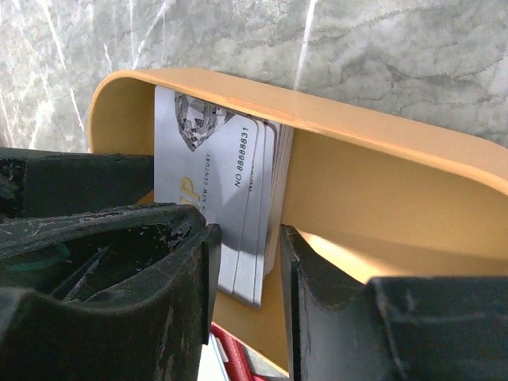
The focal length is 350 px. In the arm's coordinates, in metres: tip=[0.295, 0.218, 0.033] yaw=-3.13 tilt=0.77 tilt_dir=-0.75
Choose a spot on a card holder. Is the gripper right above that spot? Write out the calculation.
Card holder: at (407, 190)
Going straight down, the gripper lands at: (250, 232)
Offset right in the image ≈ 0.057 m
Offset up in the image ≈ 0.025 m
Image right, in the arm's axes = (cos(yaw), sin(yaw)) = (cos(-3.13), sin(-3.13)) = (-1.000, -0.012)
Image up, in the arm's axes = (-sin(yaw), cos(yaw)) = (0.012, -1.000)
Move = offset right × image right + offset up × image up = 0.057 × (-1.000, -0.012) + 0.025 × (0.012, -1.000) = (-0.057, -0.026) m
New position = tip + move = (0.295, 0.218) + (-0.057, -0.026) = (0.238, 0.192) m
Distance to move = √((-0.057)² + (-0.026)²) = 0.063 m
Lined up (within 0.02 m)? 0.063 ≥ 0.02, so no
